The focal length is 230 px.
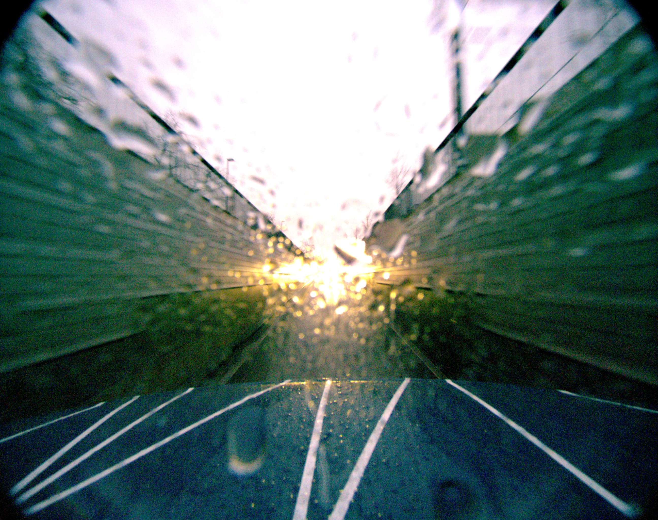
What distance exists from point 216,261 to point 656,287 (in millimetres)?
6331

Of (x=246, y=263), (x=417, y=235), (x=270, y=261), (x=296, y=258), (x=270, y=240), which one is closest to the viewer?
(x=417, y=235)

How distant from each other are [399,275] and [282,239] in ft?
29.4

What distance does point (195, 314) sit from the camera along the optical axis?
4.69m

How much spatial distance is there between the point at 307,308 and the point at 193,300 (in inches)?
163

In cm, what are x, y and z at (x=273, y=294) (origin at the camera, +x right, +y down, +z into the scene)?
(-268, 153, 1093)

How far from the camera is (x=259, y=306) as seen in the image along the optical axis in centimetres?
860

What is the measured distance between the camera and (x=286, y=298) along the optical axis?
10188mm

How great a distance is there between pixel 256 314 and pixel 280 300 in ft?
8.92

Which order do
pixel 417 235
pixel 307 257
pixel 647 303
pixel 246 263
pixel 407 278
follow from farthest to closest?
1. pixel 307 257
2. pixel 246 263
3. pixel 407 278
4. pixel 417 235
5. pixel 647 303

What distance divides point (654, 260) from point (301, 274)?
67.9 feet

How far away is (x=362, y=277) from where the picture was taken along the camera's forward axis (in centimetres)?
1551

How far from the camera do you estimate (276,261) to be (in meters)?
11.6

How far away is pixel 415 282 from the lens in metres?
5.72

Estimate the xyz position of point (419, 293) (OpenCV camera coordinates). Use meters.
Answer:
(2.18, 0.75, 5.65)

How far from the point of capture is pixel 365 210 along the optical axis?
2301 cm

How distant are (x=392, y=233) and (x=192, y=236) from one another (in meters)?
6.12

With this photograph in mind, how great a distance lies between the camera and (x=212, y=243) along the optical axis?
543 centimetres

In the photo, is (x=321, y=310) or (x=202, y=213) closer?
(x=202, y=213)

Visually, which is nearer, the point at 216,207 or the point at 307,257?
the point at 216,207

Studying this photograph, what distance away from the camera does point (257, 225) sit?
30.6 feet

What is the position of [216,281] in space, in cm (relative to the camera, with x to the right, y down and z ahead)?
(-273, 46, 557)

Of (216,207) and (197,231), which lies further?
(216,207)
